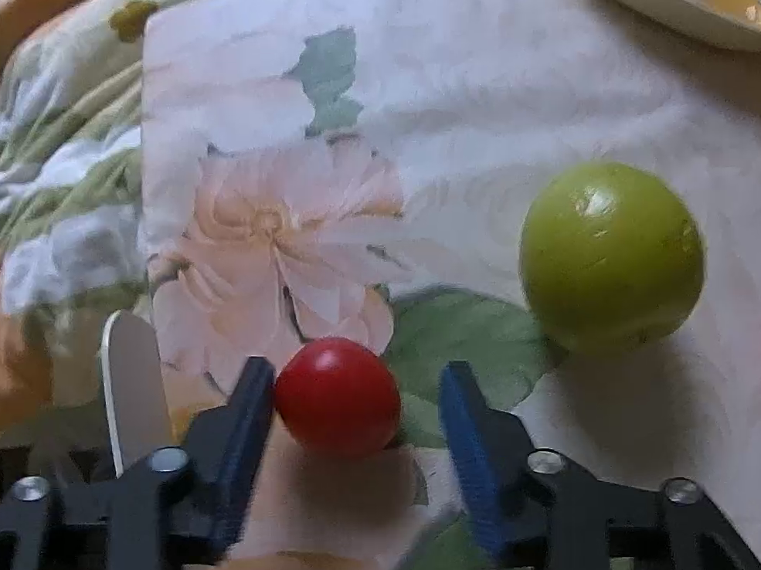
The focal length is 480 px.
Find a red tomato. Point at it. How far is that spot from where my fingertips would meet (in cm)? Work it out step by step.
Where the fingertips would meet: at (359, 375), depth ≈ 13.1 cm
Red tomato: at (338, 399), depth ≈ 11.2 cm
Forward = object depth − fingertip depth = 11.2 − 13.1 = -1.9 cm
Right of the fingertips ≈ -0.5 cm
Down from the fingertips ≈ 0.1 cm
Straight-line distance = √(forward² + right² + down²) = √((-1.9)² + (-0.5)² + 0.1²) = 2.0 cm
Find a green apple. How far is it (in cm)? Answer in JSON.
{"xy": [613, 260], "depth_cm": 9.9}
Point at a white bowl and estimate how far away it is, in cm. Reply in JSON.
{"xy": [673, 5], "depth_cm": 17.5}
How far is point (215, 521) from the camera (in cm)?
6.6
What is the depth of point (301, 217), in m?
0.163
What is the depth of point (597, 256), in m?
0.101
